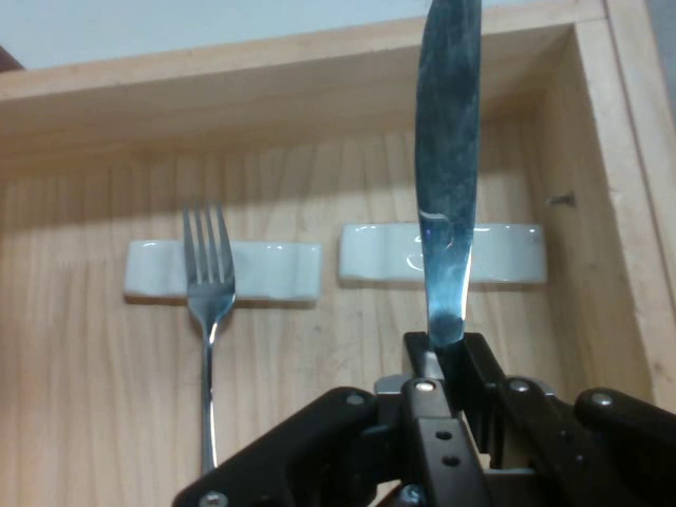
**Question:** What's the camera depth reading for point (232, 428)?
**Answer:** 35.2 cm.

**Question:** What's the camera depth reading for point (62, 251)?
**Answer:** 39.0 cm.

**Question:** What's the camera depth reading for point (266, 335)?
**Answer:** 36.4 cm.

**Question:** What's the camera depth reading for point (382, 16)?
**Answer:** 41.7 cm.

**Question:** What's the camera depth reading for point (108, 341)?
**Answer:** 37.2 cm.

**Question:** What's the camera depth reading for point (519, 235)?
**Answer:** 35.7 cm.

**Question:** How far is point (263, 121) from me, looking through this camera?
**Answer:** 36.3 cm.

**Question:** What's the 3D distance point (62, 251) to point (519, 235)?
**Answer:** 26.9 cm.

